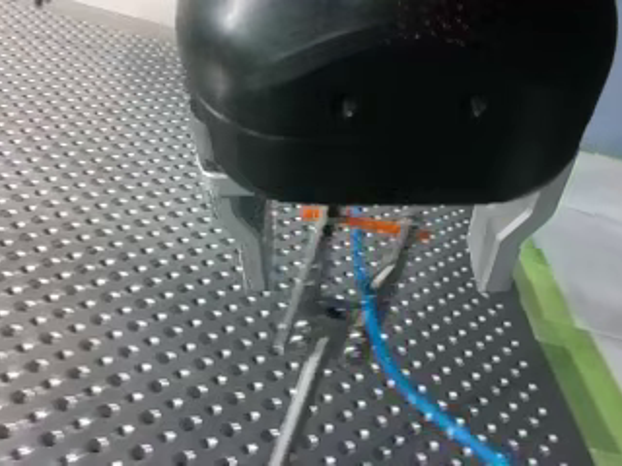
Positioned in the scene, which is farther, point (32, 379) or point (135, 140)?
point (135, 140)

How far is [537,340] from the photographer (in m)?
0.424

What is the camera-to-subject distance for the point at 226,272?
397mm

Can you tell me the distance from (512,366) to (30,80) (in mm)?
481

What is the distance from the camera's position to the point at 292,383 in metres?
0.332

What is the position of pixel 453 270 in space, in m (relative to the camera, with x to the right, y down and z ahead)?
(0.115, 0.031, 0.472)

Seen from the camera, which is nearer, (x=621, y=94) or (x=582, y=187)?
(x=582, y=187)

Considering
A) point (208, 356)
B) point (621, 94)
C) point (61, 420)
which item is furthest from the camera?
point (621, 94)

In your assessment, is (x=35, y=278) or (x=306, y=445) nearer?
(x=306, y=445)

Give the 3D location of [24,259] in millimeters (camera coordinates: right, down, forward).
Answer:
(-171, 16, 360)

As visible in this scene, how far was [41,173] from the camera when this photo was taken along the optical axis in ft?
1.432

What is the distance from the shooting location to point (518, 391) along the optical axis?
1.226 ft

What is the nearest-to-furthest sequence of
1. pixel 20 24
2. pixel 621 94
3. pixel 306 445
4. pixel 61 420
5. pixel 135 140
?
pixel 61 420, pixel 306 445, pixel 135 140, pixel 20 24, pixel 621 94

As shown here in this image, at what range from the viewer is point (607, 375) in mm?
410

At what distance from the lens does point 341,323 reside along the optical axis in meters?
0.198

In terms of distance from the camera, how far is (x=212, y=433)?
0.292m

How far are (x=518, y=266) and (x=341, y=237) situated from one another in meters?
0.160

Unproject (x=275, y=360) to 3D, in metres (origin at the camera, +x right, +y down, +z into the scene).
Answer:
(-0.021, 0.074, 0.342)

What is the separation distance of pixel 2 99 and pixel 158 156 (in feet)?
0.460

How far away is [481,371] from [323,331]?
217 millimetres

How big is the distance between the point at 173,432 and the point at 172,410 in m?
0.013

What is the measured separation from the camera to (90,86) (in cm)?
57.5
